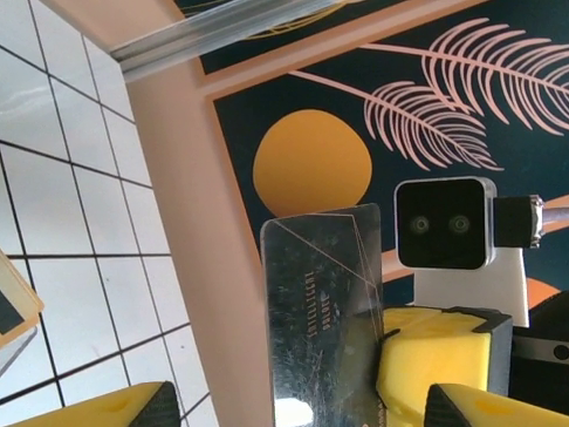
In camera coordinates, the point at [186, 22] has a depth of 28.5 in.
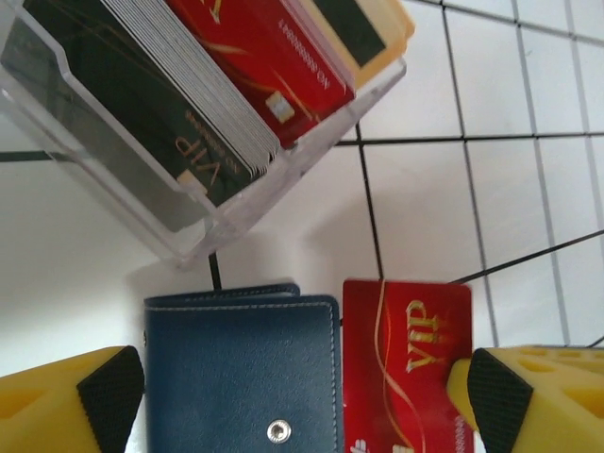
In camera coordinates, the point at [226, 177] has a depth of 5.1 in.
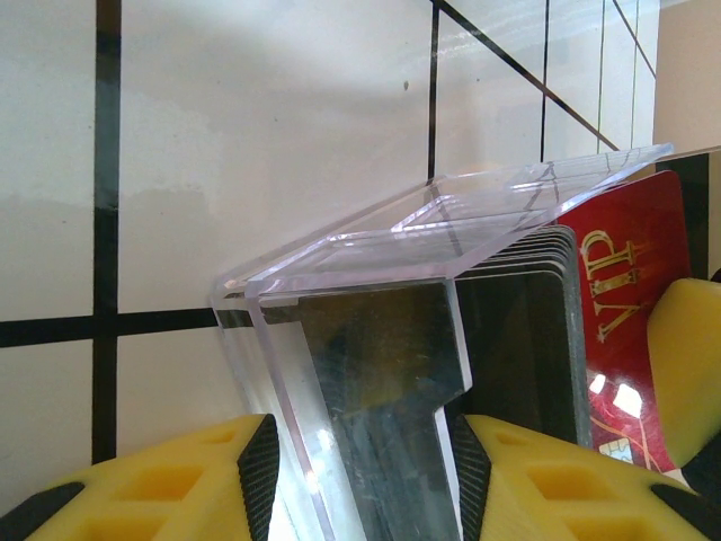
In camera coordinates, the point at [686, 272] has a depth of 4.2 in.
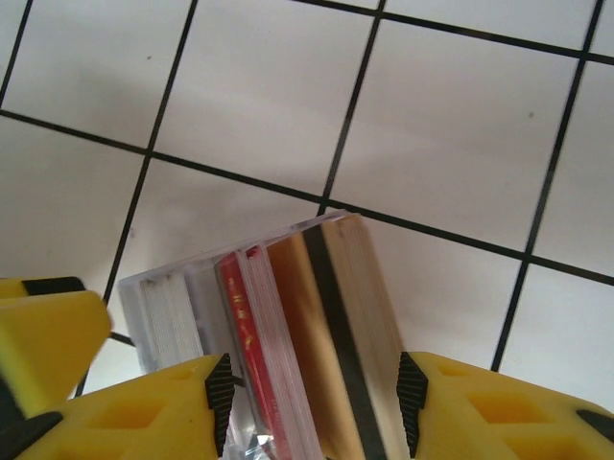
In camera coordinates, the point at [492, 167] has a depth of 7.1 in.
